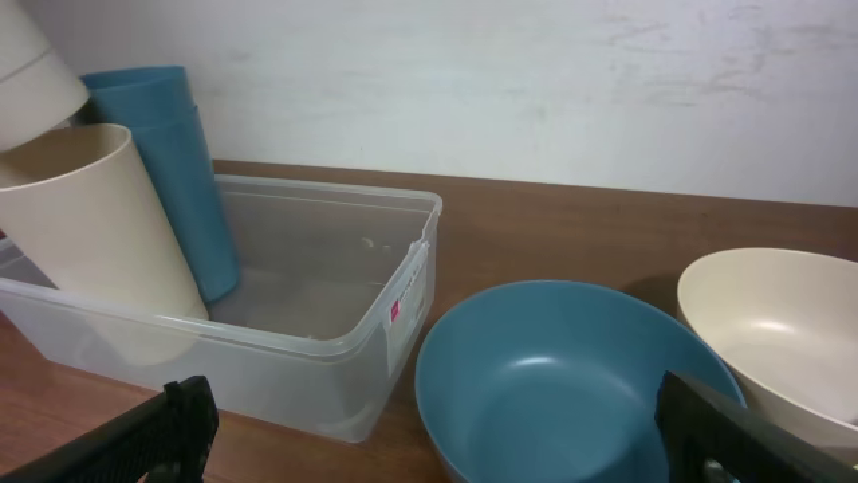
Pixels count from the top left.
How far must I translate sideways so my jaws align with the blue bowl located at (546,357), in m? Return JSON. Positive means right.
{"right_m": 0.085}
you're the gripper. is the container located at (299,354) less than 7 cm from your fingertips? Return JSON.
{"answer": false}
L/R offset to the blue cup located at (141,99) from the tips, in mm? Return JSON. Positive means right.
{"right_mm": -202}
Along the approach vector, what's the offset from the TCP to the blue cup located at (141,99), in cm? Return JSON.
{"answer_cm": 24.4}
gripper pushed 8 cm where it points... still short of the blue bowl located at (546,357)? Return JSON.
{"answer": true}
